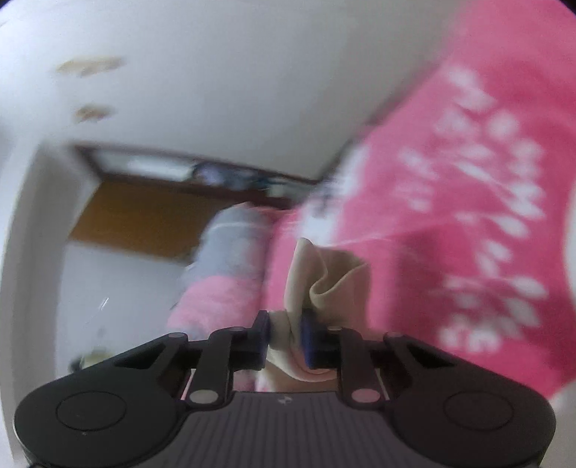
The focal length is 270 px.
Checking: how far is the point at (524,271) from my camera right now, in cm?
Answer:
10.6 cm
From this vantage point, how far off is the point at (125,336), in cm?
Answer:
198.2 cm
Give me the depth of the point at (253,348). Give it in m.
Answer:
0.087 m
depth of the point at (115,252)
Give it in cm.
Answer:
204.7 cm
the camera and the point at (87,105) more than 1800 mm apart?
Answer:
no
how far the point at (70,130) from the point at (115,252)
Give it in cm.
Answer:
112.5 cm
